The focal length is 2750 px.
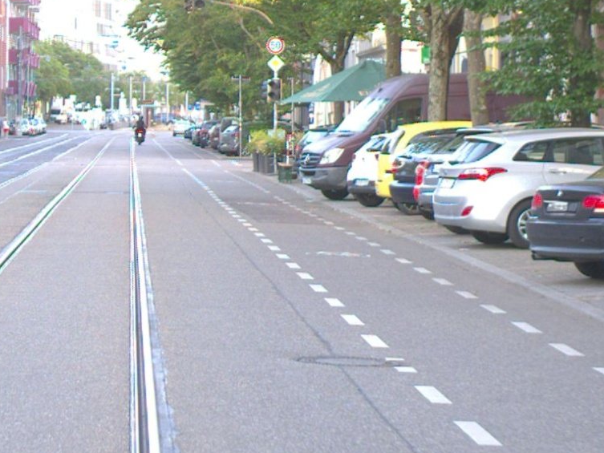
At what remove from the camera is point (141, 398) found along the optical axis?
50.1ft

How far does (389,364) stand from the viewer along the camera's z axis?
18.6m

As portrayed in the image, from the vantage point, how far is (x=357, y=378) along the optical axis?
1719 centimetres

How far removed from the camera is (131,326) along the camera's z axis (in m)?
20.4

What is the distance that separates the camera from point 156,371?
1696 centimetres

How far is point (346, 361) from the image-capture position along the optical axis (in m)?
18.7

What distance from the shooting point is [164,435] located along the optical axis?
13.8 metres

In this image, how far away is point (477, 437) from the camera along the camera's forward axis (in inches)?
562
